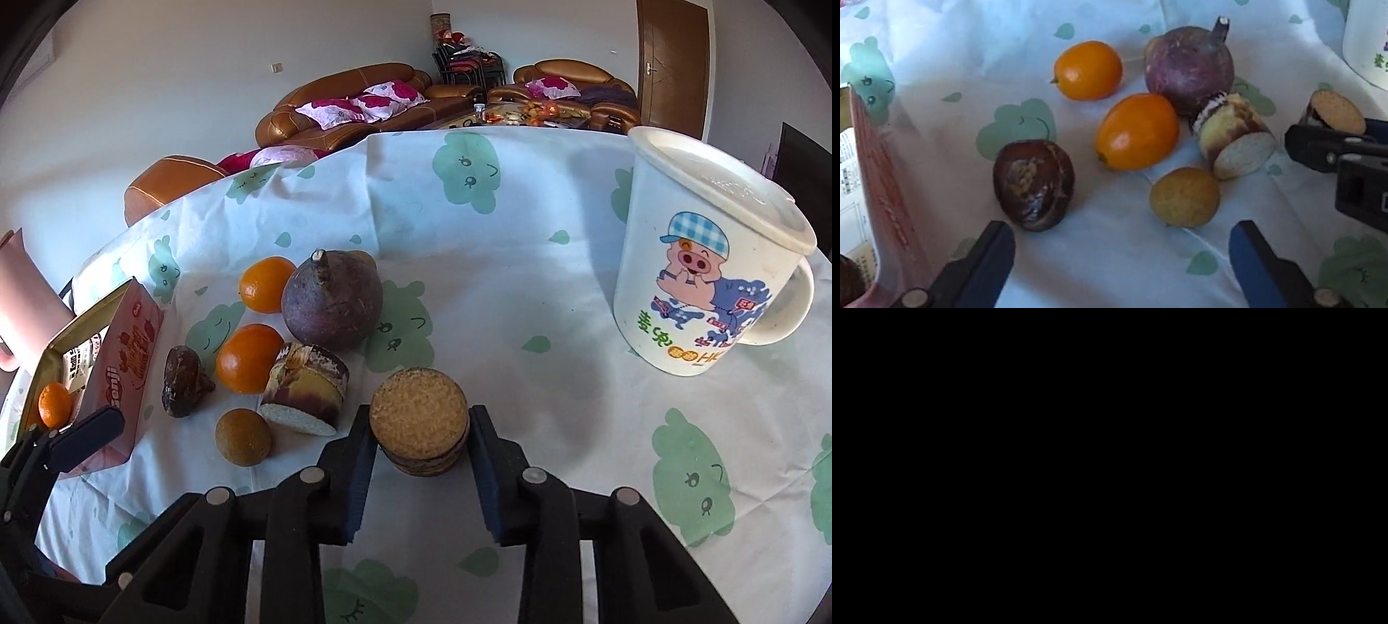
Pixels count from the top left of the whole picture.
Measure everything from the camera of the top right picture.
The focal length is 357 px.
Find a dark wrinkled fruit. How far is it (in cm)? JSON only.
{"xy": [1034, 185], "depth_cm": 14.1}
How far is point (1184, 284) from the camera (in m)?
0.131
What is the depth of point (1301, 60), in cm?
24.1
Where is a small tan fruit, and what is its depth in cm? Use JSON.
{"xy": [1185, 197], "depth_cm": 13.9}
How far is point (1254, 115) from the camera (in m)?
0.152
